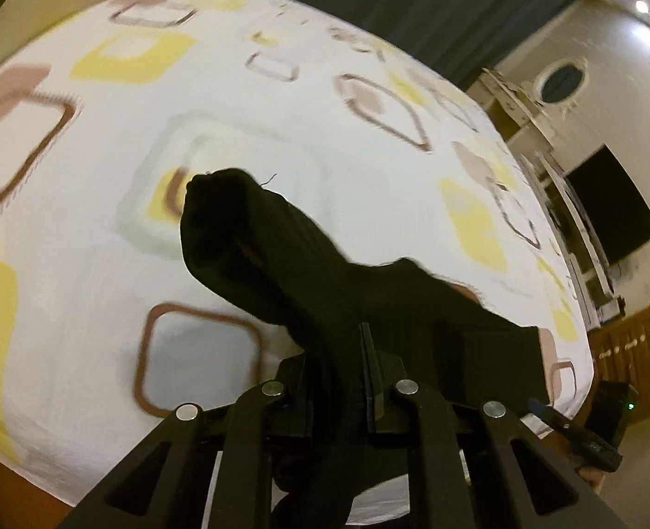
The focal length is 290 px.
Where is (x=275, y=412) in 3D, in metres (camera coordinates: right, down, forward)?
(-0.014, 0.042, 0.071)

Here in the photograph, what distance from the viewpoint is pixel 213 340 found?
0.728ft

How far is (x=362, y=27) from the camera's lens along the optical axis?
6.656 ft

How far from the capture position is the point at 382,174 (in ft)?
1.475

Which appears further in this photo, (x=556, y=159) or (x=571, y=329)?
(x=556, y=159)

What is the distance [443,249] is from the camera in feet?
1.426

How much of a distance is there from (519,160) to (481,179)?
1.843 metres

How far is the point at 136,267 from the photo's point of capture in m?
0.215

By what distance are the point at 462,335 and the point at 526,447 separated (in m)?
0.304

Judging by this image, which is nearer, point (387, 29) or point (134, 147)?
point (134, 147)

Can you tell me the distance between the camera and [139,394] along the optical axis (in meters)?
0.170

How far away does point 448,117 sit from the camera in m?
0.850

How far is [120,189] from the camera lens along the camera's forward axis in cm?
23.5

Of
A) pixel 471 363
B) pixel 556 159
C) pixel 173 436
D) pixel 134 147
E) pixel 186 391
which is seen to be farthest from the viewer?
pixel 556 159

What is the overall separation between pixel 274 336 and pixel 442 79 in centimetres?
169.7

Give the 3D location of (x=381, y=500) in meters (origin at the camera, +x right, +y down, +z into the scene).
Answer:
(0.054, 0.242, 0.209)

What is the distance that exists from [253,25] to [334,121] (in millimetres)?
497
